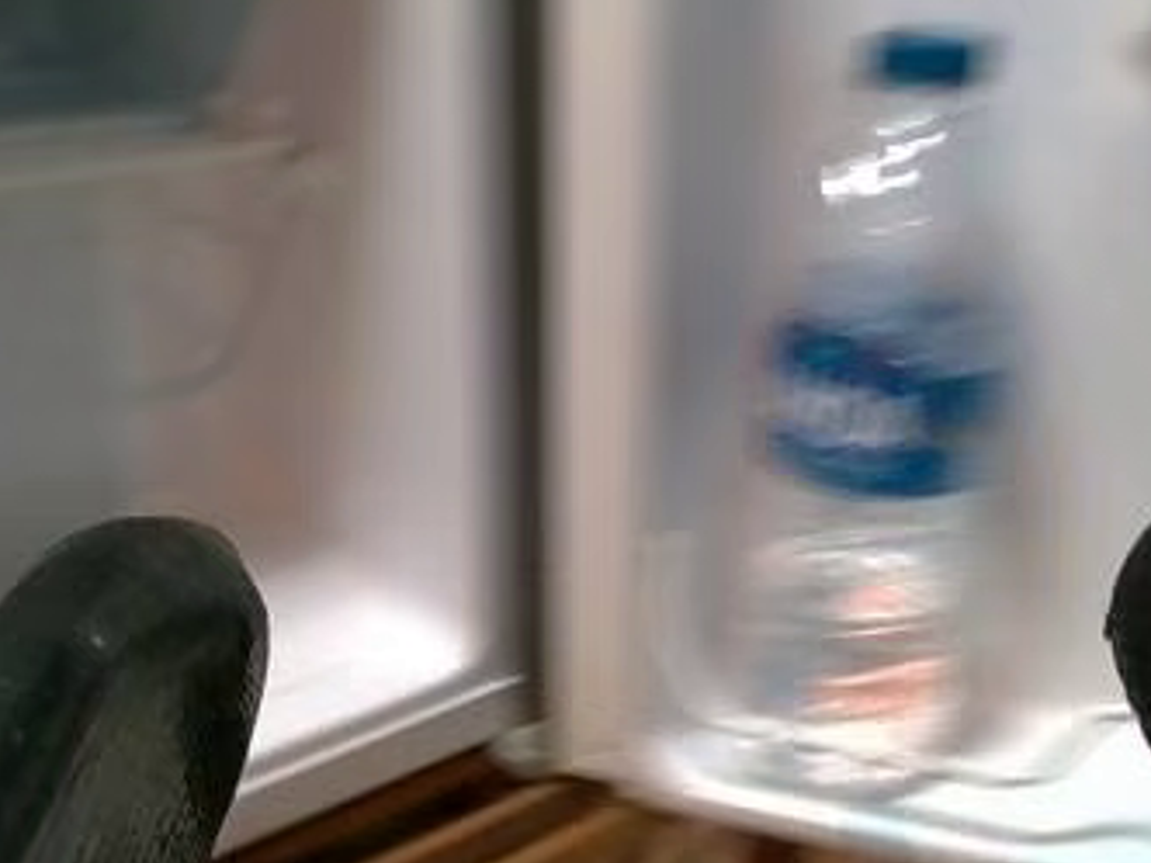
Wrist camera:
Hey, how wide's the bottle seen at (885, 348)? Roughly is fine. 6 centimeters.
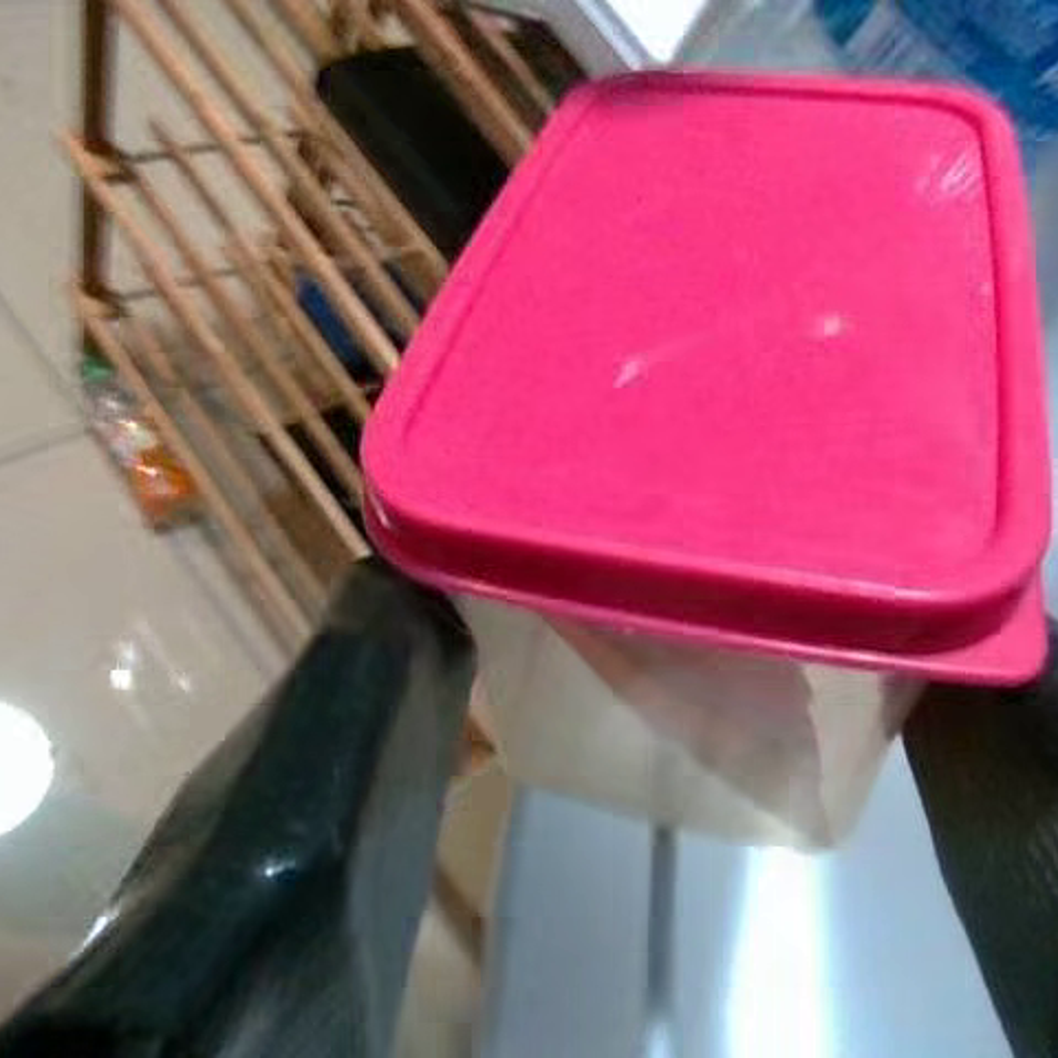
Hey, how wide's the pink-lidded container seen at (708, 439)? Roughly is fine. 6 centimeters.
